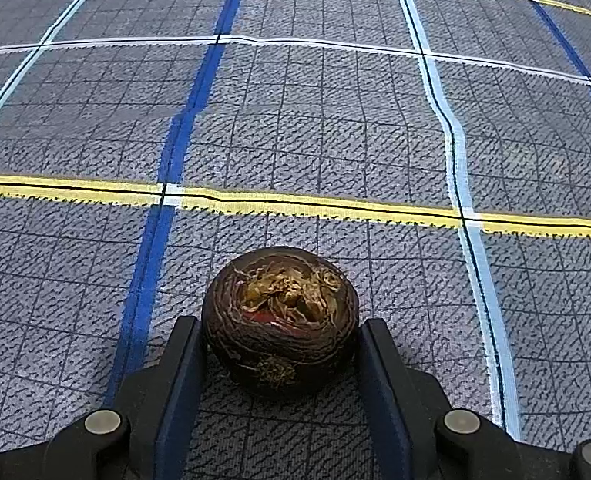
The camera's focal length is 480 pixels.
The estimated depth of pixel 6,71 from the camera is 20.6 cm.
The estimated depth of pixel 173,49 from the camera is 21.4 cm.
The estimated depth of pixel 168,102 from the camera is 18.8 cm.
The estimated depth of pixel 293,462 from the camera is 10.9 cm.
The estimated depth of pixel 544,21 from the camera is 26.0 cm.
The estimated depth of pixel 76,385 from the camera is 11.7 cm.
